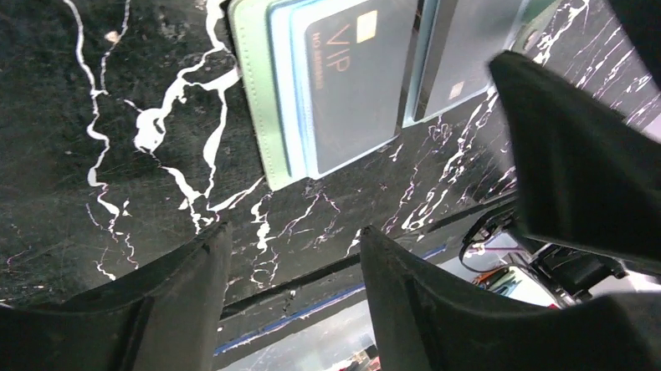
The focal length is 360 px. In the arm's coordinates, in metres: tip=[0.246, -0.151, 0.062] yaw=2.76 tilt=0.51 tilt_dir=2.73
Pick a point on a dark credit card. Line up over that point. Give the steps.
Dark credit card: at (359, 38)
Going straight down, the gripper lands at: (248, 158)
Gap right in the picture ≈ 0.046 m
Gap up in the picture ≈ 0.056 m
Picture right, in the arm's axes = (cos(yaw), sin(yaw)) = (cos(2.76), sin(2.76)) = (-0.928, 0.372)
Picture up, in the arm's axes = (-sin(yaw), cos(yaw)) = (-0.372, -0.928)
Move = gap right * picture right + gap up * picture up = 0.046 * (-0.928, 0.372) + 0.056 * (-0.372, -0.928) = (-0.064, -0.035) m
Target = tip + move = (0.246, -0.151) + (-0.064, -0.035) = (0.182, -0.186) m
Distance to move = sqrt((-0.064)^2 + (-0.035)^2) = 0.073 m
Lined up before moving (within 0.02 m)? 0.073 >= 0.02, so no
